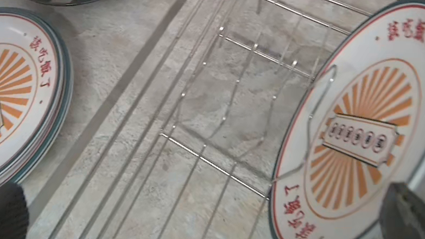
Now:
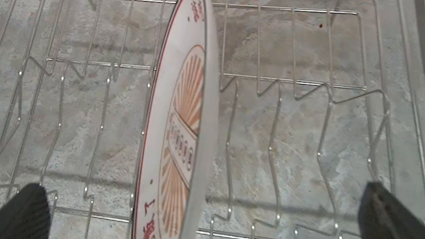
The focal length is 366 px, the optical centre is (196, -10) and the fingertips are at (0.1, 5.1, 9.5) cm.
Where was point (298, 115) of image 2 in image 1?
out of view
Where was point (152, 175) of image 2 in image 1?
[298, 164]
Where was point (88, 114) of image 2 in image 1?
[234, 95]
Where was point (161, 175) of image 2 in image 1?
[311, 165]
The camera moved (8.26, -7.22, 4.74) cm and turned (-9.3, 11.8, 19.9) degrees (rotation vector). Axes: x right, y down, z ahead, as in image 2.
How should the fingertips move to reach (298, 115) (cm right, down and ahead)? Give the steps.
Same point in image 1: out of view, so can't triangulate
Depth: about 31.6 cm
Right of the camera: about 8.8 cm
Down from the camera: about 10.1 cm
Offset = (right, down, depth) - fingertips = (8.8, 10.1, 31.6) - (0.1, 5.1, 9.5) = (8.7, 5.0, 22.1) cm
Between the fingers? no
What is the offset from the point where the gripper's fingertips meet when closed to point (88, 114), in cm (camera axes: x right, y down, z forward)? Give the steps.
Same point in image 1: (234, 95)
Lens distortion: small
Corrected for the turn = (234, 95) rotated by (9.3, -11.8, -19.9) degrees = (182, 28)
Parallax in x = 182 - 88 = 94 px
Pixels from centre = 182 - 196 = -14 px
Depth = (focal length * move right - pixels from centre * move ahead) / parallax = (366 * 8.26 - (-14) * 4.74) / 94 = (3023.16 - (-66.36)) / 94 = 3089.52 / 94 = 32.9 cm
Right of the camera: about -9.7 cm
Down from the camera: about 10.4 cm
Offset = (right, down, depth) - fingertips = (-9.7, 10.4, 32.9) - (0.1, 5.1, 9.5) = (-9.8, 5.3, 23.4) cm
Between the fingers? no
